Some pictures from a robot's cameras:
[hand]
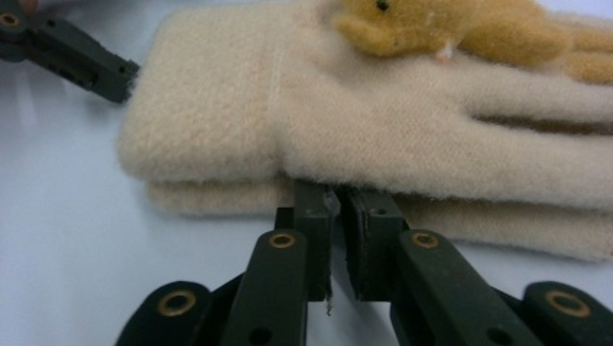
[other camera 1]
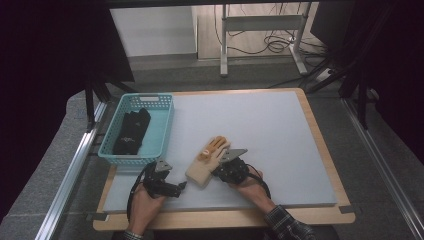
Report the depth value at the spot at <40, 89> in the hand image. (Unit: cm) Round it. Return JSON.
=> {"value_cm": 16}
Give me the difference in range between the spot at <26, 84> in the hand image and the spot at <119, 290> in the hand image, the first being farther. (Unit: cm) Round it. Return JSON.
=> {"value_cm": 5}
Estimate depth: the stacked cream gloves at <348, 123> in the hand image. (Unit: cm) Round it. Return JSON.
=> {"value_cm": 8}
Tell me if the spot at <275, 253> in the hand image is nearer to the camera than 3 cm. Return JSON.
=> {"value": false}
